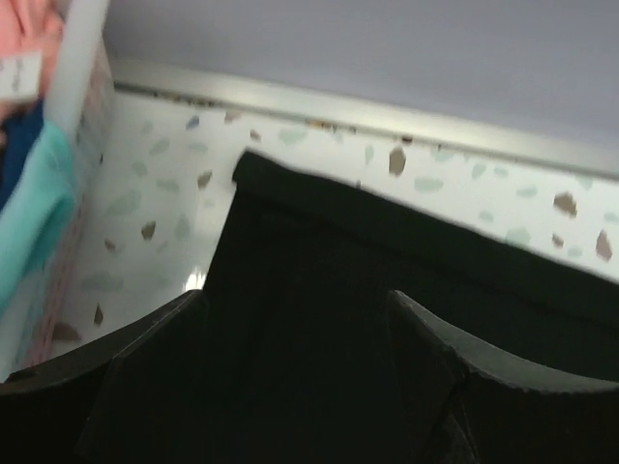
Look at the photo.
Query: State the position of the label relative to the fingertips of the gripper as x, y, z values in m, with the camera axes being x forward, y right, z up.
Result: (-0.011, -0.100, 0.085)
